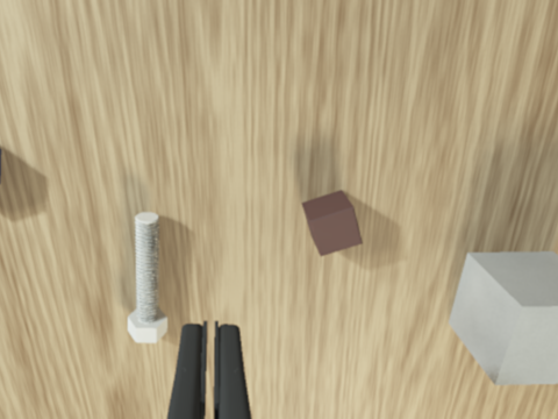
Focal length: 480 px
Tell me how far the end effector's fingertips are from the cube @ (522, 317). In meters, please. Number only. 0.142
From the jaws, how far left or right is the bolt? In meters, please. left by 0.029
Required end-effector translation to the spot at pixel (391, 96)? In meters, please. right by 0.069; up by 0.035; forward by 0.101
